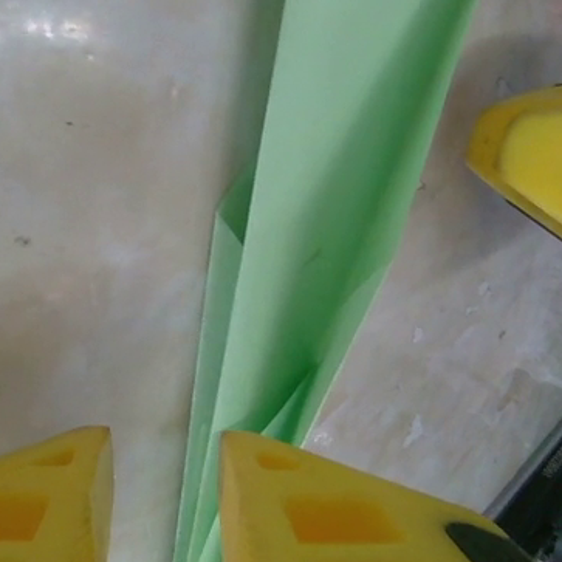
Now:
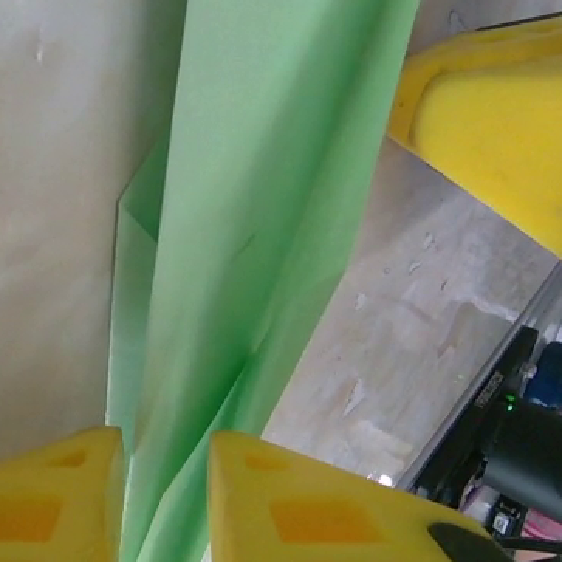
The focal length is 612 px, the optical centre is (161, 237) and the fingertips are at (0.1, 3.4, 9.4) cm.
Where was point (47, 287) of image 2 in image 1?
[162, 272]
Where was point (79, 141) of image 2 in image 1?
[194, 158]
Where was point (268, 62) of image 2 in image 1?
[338, 109]
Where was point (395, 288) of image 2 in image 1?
[452, 329]
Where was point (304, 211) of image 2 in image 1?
[366, 235]
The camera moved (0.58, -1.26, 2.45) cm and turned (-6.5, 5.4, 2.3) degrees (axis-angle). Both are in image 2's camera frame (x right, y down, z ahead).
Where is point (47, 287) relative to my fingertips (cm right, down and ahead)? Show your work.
Same point in image 1: (162, 272)
Lens distortion: small
With the camera's turn undone = (162, 272) rotated by (6.5, -5.4, -2.3) degrees = (104, 204)
Shift in y = 204 − 287 = -83 px
Pixels from centre = 204 − 237 = -33 px
Depth = (focal length × move down − pixels from centre × move ahead) / shift = (612 × (-1.26) − (-33) × 2.45) / (-83) = (-771.12 − (-80.85)) / (-83) = -690.27 / (-83) = 8.3 cm
Right of the camera = (x − centre x) × depth / focal length = (47 − 161) × 8.3 / 612 = -1.5 cm
Down from the camera = (y − centre y) × depth / focal length = (287 − 237) × 8.3 / 612 = 0.7 cm
Offset = (right, down, depth) − fingertips = (-1.5, 0.7, 8.3) − (0.1, 3.4, 9.4) = (-1.6, -2.7, -1.1) cm
Between the fingers? no
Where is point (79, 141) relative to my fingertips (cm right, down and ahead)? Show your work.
Same point in image 1: (194, 158)
Lens distortion: small
With the camera's turn undone = (194, 158) rotated by (6.5, -5.4, -2.3) degrees = (132, 86)
Shift in y = 86 − 141 = -55 px
Pixels from centre = 86 − 237 = -151 px
Depth = (focal length × move down − pixels from centre × move ahead) / shift = (612 × (-1.26) − (-151) × 2.45) / (-55) = (-771.12 − (-369.95)) / (-55) = -401.17 / (-55) = 7.3 cm
Right of the camera = (x − centre x) × depth / focal length = (79 − 161) × 7.3 / 612 = -1.0 cm
Down from the camera = (y − centre y) × depth / focal length = (141 − 237) × 7.3 / 612 = -1.1 cm
Offset = (right, down, depth) − fingertips = (-1.0, -1.1, 7.3) − (0.1, 3.4, 9.4) = (-1.1, -4.5, -2.1) cm
Between the fingers? no
